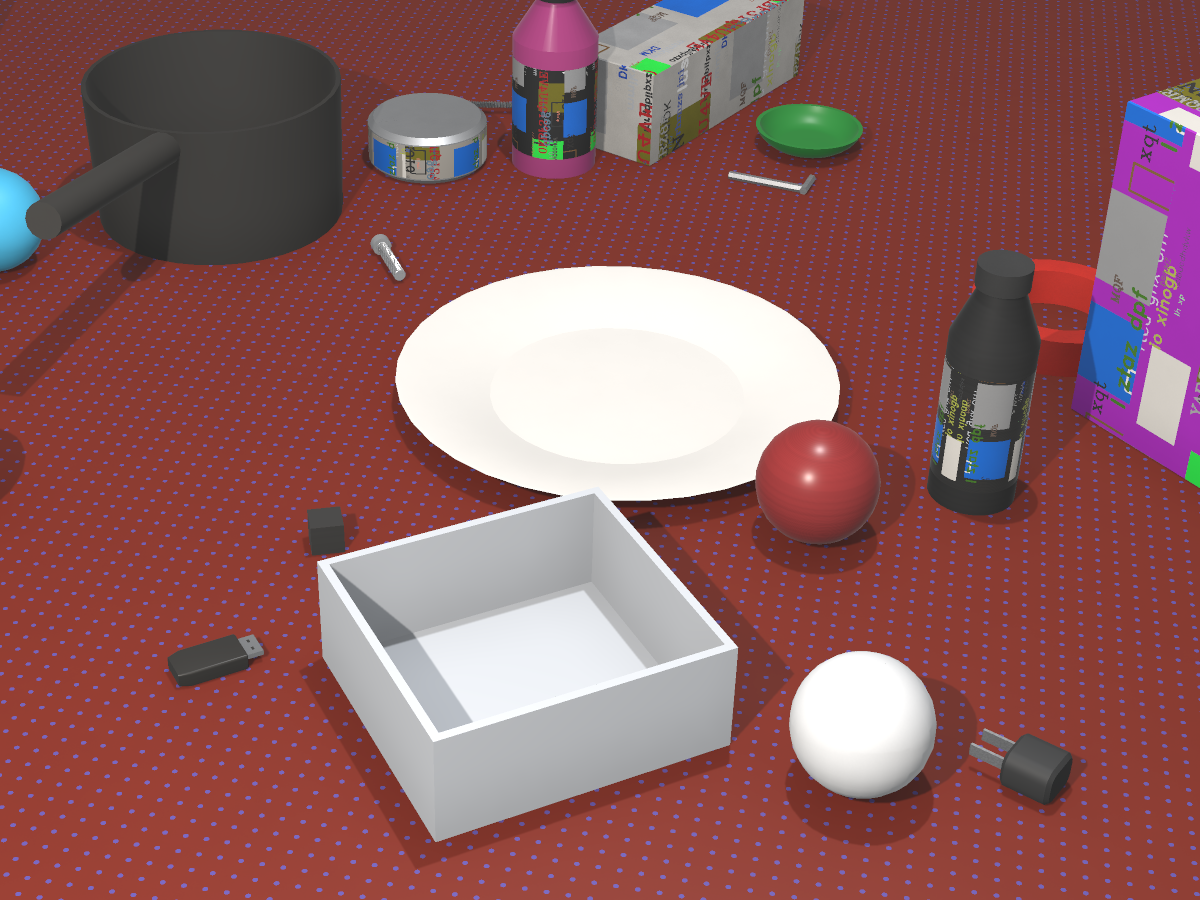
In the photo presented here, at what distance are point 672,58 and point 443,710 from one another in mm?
648

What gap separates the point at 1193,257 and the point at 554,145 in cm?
50.2

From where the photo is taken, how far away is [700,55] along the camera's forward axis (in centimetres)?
149.6

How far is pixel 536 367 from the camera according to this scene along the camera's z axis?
124.8cm

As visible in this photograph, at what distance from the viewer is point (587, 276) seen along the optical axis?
1319 millimetres

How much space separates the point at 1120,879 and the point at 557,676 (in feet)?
0.923

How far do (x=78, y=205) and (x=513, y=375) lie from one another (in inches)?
10.66

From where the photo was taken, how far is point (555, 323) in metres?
1.287

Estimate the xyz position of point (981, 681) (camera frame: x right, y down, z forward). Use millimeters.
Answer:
(189, 115, 1021)

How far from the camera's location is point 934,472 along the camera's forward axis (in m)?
1.144

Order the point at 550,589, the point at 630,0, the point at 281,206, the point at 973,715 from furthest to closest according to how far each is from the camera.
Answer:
the point at 630,0 → the point at 281,206 → the point at 550,589 → the point at 973,715

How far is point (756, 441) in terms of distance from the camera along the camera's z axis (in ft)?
3.854

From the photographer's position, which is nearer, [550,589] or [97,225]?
[550,589]

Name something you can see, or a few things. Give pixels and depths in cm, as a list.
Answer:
- box (689,70): 149.0 cm
- plug (1027,765): 94.2 cm

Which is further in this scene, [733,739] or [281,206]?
[281,206]

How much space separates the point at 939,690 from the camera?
1.014 meters

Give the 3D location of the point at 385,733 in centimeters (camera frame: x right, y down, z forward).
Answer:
(-9.9, 13.1, 95.0)

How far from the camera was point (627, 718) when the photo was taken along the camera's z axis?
3.064 ft
